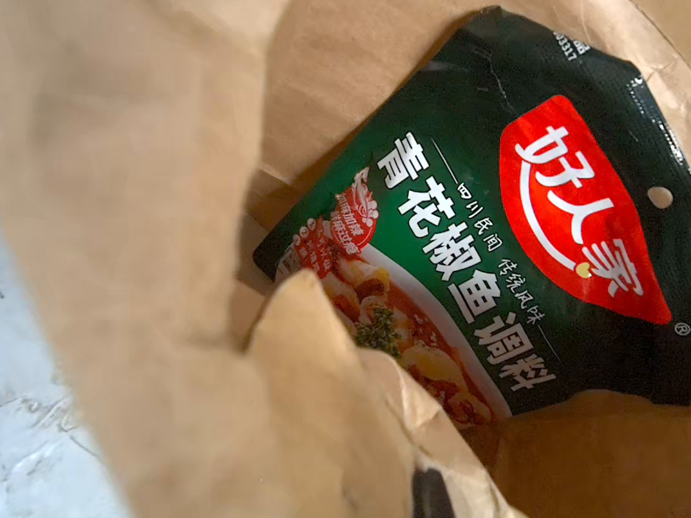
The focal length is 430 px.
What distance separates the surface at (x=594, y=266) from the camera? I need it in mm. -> 147 millimetres
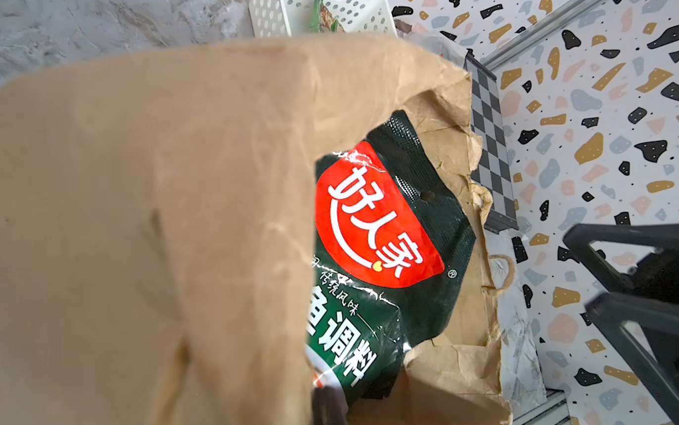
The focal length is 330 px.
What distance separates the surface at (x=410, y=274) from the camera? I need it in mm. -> 183 millimetres
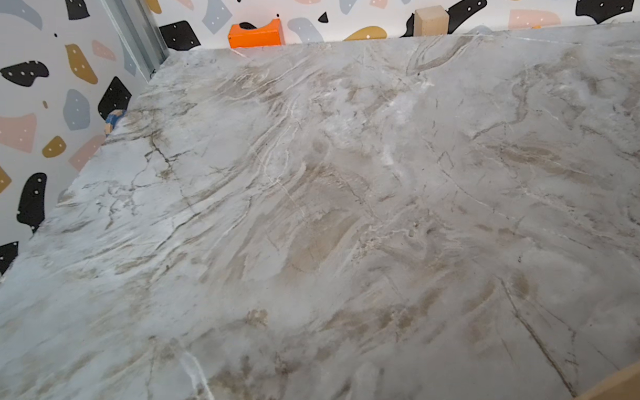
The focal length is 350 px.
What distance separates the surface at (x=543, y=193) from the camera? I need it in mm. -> 222 millimetres
